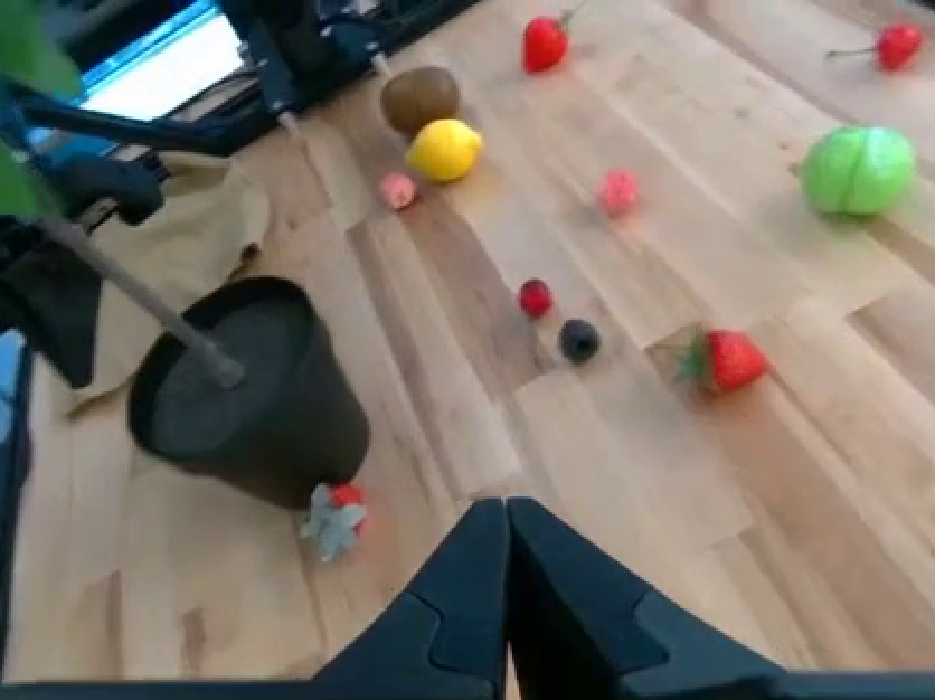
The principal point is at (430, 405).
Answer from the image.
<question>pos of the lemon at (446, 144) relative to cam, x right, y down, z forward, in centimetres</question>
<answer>(0.1, -18.9, 52.5)</answer>
